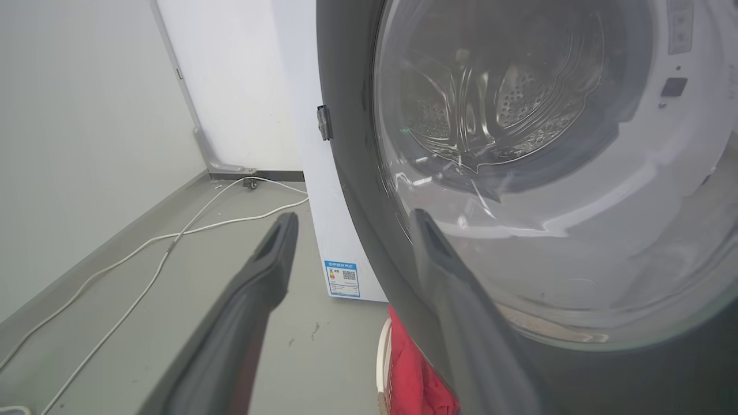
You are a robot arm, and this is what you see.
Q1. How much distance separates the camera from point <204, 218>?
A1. Approximately 103.0 cm.

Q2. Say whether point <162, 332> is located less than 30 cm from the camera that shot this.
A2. nope

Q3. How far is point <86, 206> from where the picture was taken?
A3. 75.7 cm, roughly.

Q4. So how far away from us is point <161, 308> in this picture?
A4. Estimated at 70.3 cm.

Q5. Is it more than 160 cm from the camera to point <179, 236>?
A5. nope

